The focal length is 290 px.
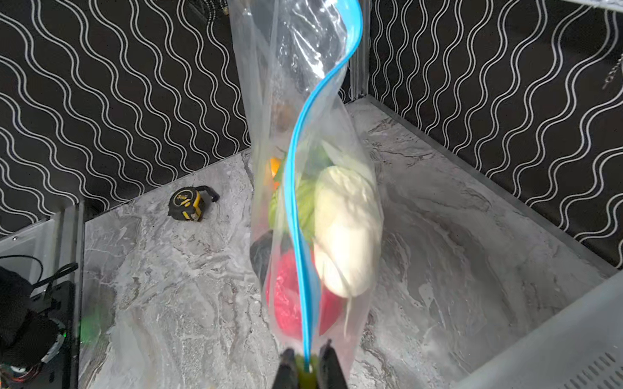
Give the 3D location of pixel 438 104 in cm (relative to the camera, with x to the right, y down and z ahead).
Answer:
(26.7, -17.7, 60.5)

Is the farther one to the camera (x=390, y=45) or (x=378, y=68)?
(x=378, y=68)

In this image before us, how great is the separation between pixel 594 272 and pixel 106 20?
2.729 feet

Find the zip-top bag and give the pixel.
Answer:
[294, 44]

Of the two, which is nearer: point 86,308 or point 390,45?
point 86,308

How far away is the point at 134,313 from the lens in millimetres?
441

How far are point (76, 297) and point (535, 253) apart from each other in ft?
2.411

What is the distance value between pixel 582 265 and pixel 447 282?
0.616 feet

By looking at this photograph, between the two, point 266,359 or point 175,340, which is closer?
point 266,359

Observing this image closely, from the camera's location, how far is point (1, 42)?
42.9 cm

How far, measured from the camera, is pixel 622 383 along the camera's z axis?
1.019 ft

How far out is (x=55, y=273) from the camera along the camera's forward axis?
18.30 inches

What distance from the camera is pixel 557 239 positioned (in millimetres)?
435

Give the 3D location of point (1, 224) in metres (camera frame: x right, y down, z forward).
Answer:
(-0.631, 0.059, 0.569)

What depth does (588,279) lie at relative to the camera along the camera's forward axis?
39.2cm

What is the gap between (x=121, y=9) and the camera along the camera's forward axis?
0.482 meters

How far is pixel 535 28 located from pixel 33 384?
0.835 meters

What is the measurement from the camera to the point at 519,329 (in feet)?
1.190
